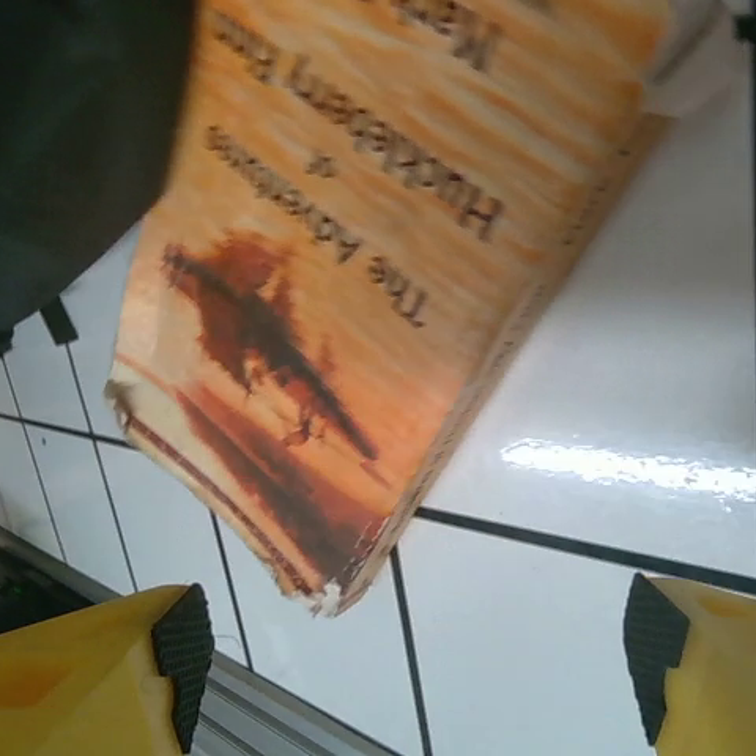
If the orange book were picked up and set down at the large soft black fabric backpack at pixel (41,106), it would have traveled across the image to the left.
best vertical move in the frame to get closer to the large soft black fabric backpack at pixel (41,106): up
